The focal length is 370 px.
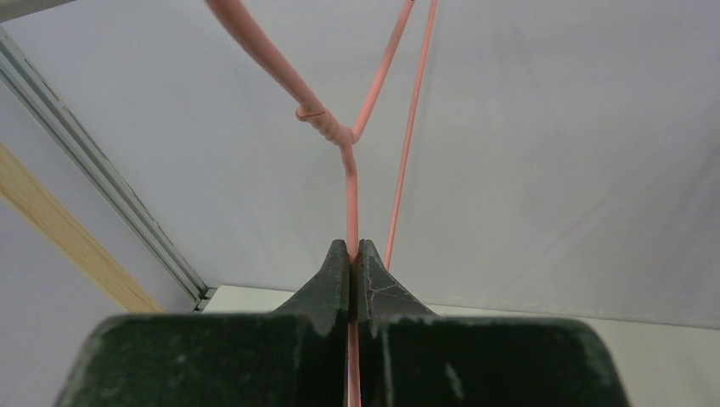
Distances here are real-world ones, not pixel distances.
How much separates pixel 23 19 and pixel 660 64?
0.737 metres

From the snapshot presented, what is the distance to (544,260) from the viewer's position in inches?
19.98

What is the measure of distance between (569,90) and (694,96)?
0.103 meters

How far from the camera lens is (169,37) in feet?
1.445

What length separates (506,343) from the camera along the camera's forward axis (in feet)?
0.108

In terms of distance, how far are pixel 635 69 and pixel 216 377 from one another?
1.387 ft

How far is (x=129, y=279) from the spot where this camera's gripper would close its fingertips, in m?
0.302

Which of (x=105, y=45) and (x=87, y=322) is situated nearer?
(x=105, y=45)

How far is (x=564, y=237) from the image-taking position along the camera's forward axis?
1.553 feet

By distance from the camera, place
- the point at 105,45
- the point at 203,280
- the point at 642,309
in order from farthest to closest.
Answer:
the point at 203,280 → the point at 642,309 → the point at 105,45

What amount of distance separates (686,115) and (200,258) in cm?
78.5

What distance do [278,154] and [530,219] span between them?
0.347 m

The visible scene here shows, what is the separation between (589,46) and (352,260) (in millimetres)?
338

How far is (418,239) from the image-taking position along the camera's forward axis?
21.59 inches

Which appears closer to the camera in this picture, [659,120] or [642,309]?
[659,120]

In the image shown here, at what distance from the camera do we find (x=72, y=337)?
0.599 m

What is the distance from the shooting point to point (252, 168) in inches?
21.55

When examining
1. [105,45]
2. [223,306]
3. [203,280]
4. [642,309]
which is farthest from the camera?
[203,280]

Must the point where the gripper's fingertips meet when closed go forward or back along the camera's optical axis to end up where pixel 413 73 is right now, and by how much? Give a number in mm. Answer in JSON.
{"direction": "forward", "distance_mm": 240}

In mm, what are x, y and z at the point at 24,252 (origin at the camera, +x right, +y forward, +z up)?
(-492, 537, -70)

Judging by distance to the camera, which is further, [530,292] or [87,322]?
[87,322]

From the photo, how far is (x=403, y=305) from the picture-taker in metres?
0.082

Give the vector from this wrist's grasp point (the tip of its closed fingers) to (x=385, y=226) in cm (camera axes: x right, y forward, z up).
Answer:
(4.2, 40.1, -1.6)

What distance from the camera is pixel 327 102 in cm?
44.0

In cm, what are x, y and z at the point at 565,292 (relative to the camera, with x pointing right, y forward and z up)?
(30.3, 53.4, -12.8)

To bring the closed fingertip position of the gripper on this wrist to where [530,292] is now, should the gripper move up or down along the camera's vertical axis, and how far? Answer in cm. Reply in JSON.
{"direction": "down", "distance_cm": 11.6}

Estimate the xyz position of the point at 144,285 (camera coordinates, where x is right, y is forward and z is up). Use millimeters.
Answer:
(-419, 715, -158)
